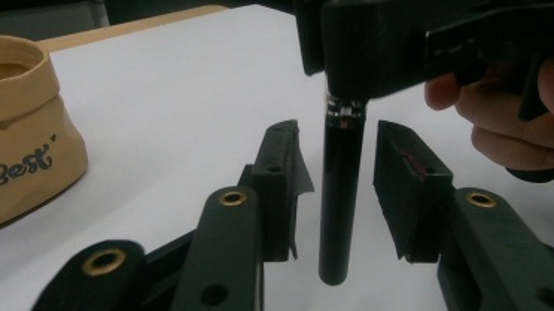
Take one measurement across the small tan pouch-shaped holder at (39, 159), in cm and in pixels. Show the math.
True size: about 8.6 cm
Edge pixels: (38, 46), (38, 204)
Size in pixels = 204 - 46 = 158 px
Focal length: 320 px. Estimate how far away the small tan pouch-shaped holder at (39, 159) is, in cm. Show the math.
Depth = focal length * true size / size in pixels = 320 * 8.6 / 158 = 17.4 cm
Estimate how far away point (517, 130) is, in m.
0.141
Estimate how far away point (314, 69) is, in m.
0.094
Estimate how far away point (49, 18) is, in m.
1.403
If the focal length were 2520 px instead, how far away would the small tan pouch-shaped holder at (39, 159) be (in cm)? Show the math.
Depth = focal length * true size / size in pixels = 2520 * 8.6 / 158 = 137.2 cm
